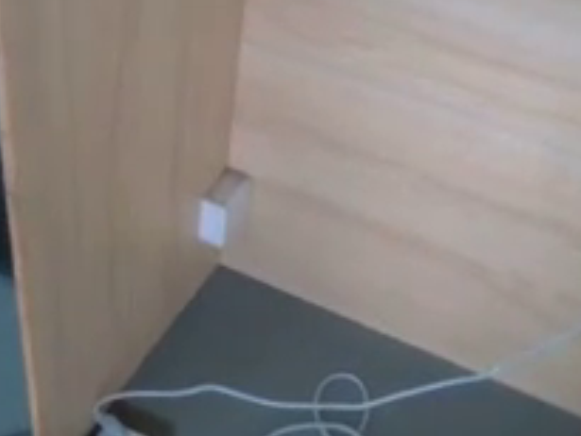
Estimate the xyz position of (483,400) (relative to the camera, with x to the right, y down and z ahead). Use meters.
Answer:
(0.262, 0.251, 1.307)

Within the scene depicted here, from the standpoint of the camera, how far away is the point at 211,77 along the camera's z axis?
1.108m

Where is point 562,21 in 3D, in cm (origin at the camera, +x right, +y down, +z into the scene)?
(28.1, -20.4, 99.0)

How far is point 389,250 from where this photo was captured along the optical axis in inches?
50.18

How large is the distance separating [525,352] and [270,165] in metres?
0.430

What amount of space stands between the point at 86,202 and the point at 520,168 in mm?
508

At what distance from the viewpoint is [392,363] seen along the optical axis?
1.333 metres

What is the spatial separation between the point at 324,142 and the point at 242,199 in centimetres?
15.5

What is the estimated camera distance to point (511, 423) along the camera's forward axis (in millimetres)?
1287

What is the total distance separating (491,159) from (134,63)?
451 mm

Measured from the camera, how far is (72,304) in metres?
1.013

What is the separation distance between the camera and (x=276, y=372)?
130.7 centimetres

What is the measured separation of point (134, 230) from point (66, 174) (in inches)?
8.01

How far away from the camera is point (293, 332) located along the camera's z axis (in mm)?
1351

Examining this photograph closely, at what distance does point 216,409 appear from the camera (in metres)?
1.263

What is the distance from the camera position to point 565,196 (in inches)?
44.20

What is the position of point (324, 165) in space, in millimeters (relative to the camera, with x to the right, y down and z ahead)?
(43, -67, 1222)
